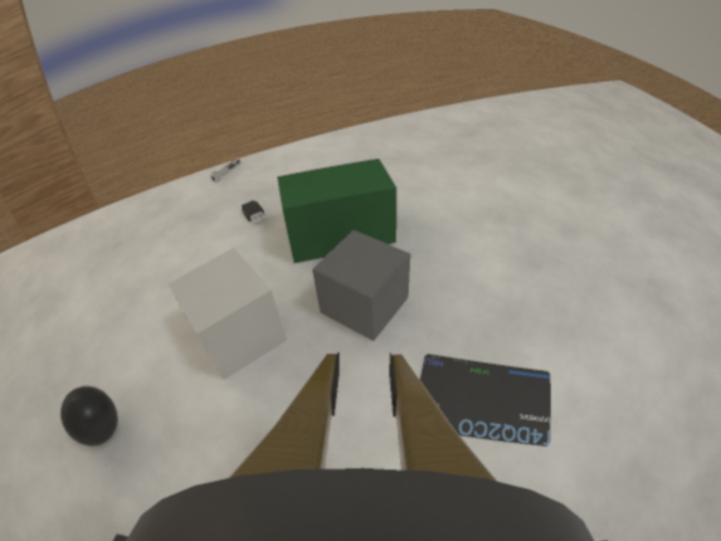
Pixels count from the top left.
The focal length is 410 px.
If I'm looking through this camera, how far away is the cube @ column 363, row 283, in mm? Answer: 248
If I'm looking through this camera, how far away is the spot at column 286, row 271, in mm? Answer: 325
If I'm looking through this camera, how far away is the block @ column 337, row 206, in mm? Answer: 301
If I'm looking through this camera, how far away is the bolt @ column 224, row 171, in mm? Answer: 432
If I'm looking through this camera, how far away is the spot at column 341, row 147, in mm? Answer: 468
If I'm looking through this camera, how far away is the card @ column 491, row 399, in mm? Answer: 235
